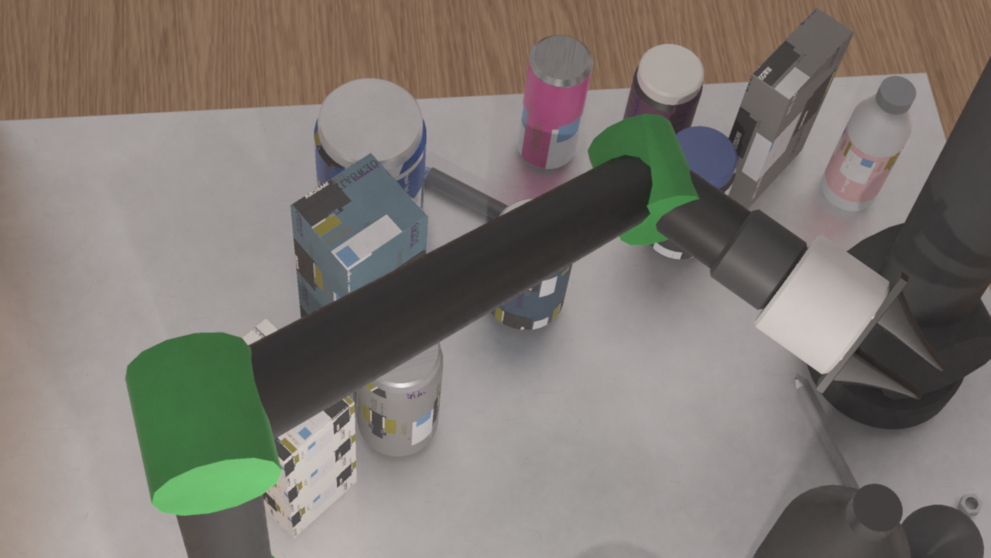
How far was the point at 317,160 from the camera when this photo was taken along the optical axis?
1241 mm

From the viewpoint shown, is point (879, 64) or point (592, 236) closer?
point (592, 236)

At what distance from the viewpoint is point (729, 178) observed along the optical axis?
1249 mm

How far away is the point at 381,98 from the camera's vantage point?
122.7 cm

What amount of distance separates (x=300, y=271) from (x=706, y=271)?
0.368m

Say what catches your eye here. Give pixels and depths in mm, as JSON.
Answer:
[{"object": "nut", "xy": [974, 501], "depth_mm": 1253}, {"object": "can", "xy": [553, 101], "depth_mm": 1284}]

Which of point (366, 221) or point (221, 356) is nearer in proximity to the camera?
point (221, 356)

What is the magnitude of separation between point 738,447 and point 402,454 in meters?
0.275

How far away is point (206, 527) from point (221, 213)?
585 millimetres

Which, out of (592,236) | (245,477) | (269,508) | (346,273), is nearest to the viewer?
(245,477)

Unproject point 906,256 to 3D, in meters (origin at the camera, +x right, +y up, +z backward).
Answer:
(0.300, 0.017, -1.126)

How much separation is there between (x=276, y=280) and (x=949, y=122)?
1.536 m

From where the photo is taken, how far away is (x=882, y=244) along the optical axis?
3.958ft

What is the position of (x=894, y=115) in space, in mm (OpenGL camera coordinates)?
(329, 134, -1272)

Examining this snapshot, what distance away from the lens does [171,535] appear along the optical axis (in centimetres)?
119.8

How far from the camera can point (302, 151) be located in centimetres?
137.3

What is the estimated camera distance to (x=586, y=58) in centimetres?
127.6

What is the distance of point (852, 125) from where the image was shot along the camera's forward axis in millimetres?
1302
